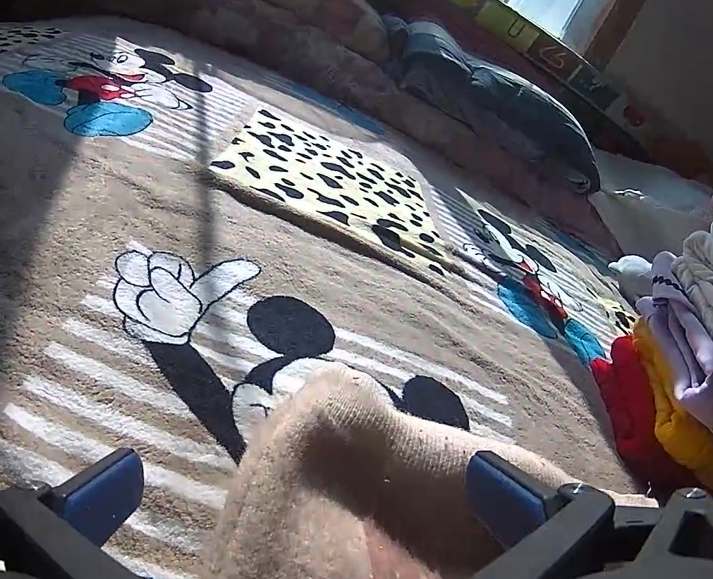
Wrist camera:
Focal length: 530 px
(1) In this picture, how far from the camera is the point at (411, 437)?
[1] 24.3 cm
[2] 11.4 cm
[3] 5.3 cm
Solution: [1]
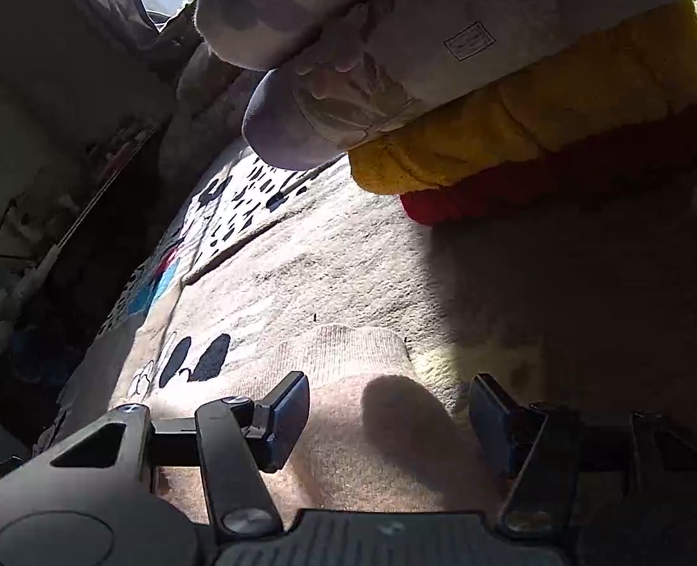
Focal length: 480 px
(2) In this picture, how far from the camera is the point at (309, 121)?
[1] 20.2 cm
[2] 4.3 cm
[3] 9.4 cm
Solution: [1]
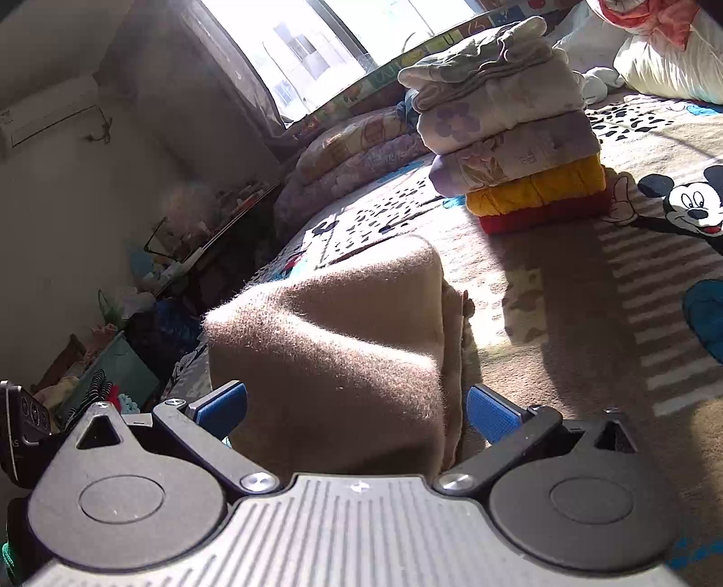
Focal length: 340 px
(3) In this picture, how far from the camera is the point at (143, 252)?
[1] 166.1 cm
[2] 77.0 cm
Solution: [1]
